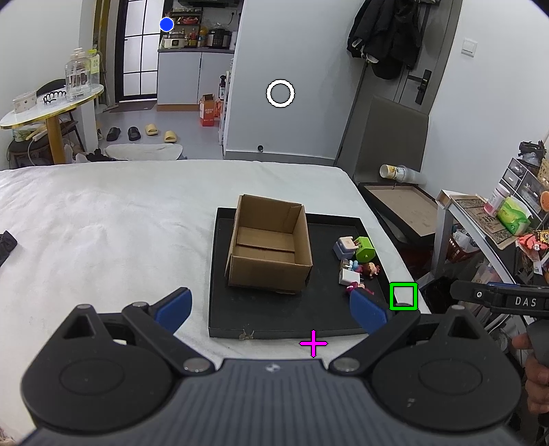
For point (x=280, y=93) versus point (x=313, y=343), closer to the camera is point (x=313, y=343).
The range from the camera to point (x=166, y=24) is 208.1 cm.
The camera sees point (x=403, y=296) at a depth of 55.0 cm.
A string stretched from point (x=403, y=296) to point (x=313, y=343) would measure 26.8 cm.
